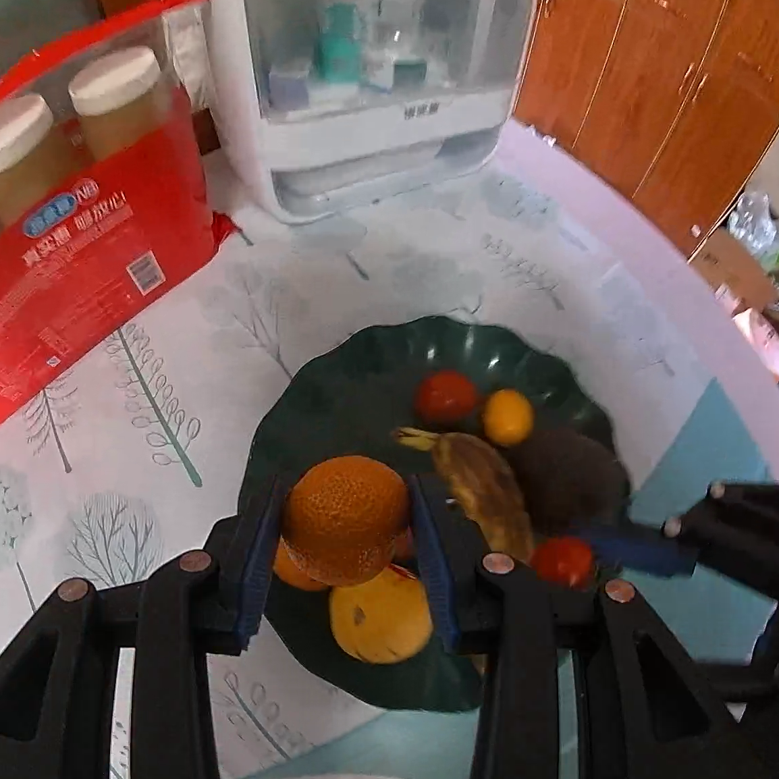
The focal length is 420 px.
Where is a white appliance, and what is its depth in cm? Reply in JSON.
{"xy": [366, 55], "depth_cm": 22.8}
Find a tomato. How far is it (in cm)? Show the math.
Pixel: (445, 399)
Endpoints: (415, 410), (474, 385)
Size in the image = sqrt((474 - 415)^2 + (410 - 385)^2) = 64 px
Physical size: about 4.0 cm
Depth = focal length * physical size / size in the image = 420 * 4.0 / 64 = 26.2 cm
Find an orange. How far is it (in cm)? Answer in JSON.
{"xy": [343, 514], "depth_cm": 10.2}
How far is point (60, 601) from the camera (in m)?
0.059
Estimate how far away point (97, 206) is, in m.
0.197
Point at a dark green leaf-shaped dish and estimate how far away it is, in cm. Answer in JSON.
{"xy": [343, 401], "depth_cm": 25.4}
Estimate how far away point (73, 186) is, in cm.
17.4
